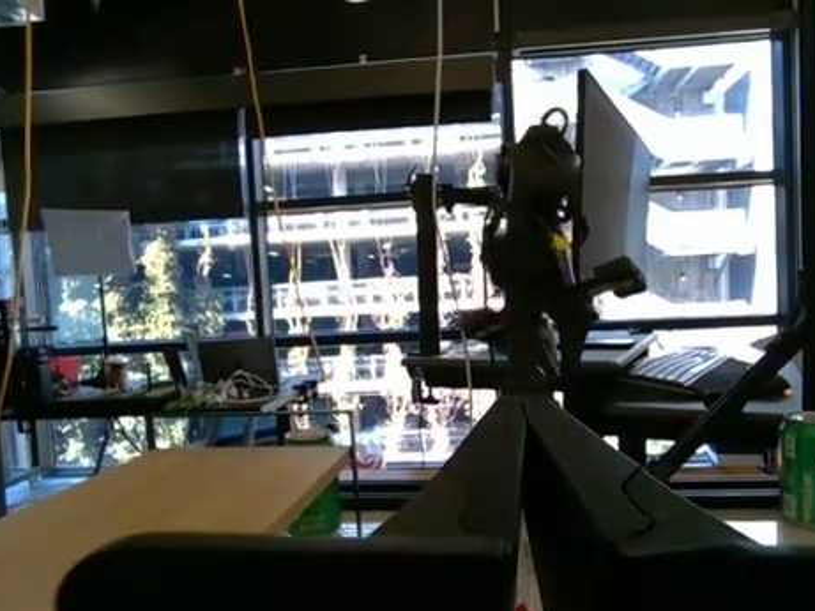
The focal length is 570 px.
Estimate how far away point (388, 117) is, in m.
3.15
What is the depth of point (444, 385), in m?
1.28
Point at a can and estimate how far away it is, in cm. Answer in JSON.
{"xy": [810, 431], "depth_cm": 60.4}
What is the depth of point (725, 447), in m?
0.88
